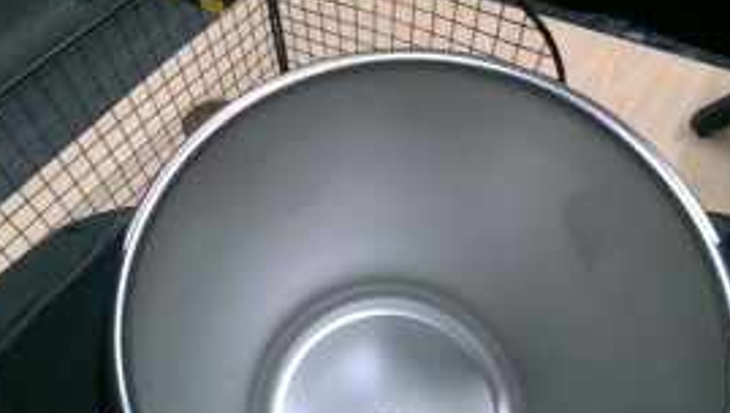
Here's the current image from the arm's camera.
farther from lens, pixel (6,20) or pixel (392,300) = pixel (6,20)
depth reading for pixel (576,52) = 51.7cm
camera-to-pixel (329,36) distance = 55.0cm
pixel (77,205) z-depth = 42.4cm
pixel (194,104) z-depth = 48.8cm
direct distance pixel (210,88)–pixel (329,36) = 12.6cm
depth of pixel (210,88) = 49.6cm
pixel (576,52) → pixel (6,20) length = 166.8cm
